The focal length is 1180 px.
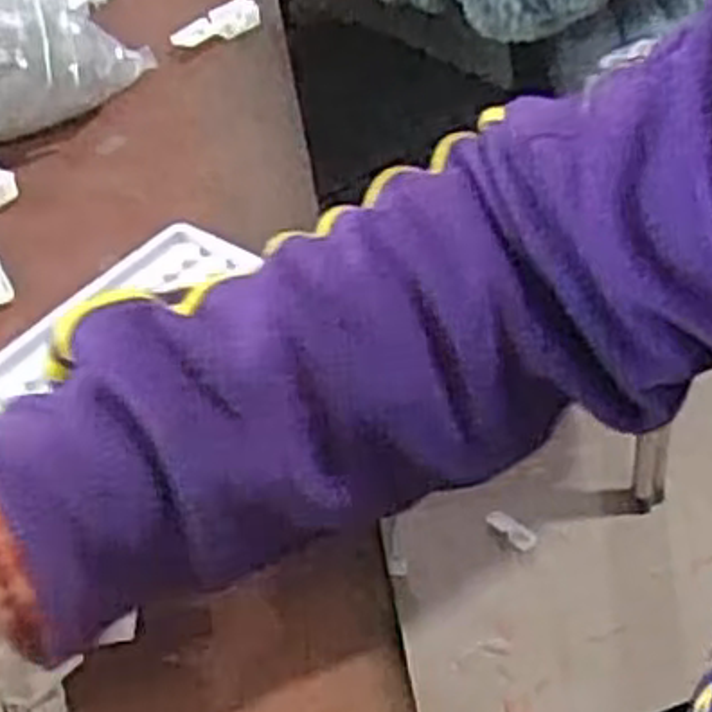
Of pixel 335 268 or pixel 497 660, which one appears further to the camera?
pixel 497 660

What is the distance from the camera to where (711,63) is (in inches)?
11.75

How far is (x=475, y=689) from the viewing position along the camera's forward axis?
1.186 metres

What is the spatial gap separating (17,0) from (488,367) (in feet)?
1.169

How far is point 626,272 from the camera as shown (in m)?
0.329

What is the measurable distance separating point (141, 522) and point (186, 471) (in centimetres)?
1.8

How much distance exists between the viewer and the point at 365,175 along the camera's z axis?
897 mm

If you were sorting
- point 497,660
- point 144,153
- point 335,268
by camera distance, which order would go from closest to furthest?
point 335,268, point 144,153, point 497,660

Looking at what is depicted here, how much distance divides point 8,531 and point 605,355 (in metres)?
0.178

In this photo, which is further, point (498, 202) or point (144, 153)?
point (144, 153)

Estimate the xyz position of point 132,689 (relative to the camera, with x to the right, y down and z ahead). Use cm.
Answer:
(-7.2, 10.6, 37.8)

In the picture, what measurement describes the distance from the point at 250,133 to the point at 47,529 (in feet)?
1.159

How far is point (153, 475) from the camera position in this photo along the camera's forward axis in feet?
1.016

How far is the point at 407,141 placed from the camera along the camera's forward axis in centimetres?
89.1

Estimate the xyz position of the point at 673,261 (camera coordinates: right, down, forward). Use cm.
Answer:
(8.2, -2.5, 31.9)

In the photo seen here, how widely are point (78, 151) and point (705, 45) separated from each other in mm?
378

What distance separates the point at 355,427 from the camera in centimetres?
33.6

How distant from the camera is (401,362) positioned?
33.9cm

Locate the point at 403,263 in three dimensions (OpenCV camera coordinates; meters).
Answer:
(0.013, -0.027, 0.341)

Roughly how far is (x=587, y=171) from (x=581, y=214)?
12 millimetres

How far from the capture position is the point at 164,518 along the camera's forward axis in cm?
31.1

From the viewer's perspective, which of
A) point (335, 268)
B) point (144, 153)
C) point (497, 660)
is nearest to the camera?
point (335, 268)
